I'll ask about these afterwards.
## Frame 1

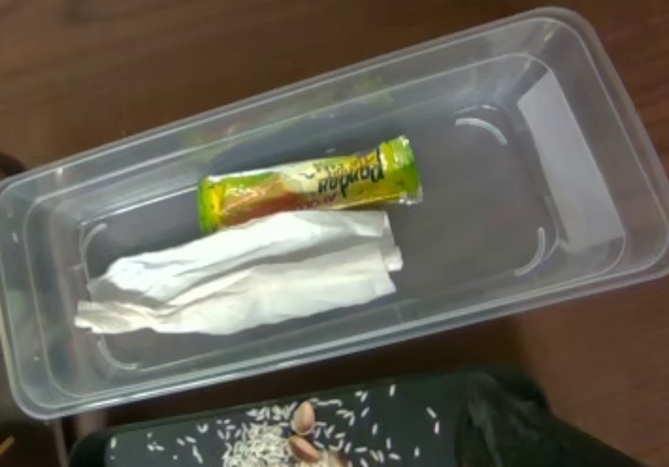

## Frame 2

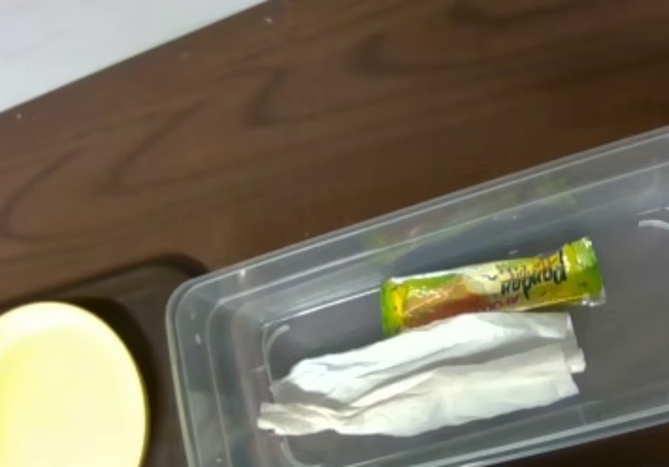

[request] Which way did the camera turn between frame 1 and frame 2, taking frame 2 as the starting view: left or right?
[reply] right
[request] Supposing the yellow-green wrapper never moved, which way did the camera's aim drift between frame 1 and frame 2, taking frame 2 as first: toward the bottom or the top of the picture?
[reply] the bottom
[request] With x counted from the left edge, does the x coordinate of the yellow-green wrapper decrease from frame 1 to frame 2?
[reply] no
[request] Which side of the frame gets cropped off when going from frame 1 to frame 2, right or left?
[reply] right
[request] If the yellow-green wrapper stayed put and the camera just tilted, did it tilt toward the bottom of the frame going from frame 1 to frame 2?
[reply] no
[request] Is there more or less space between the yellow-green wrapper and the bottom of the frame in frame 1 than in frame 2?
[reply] more
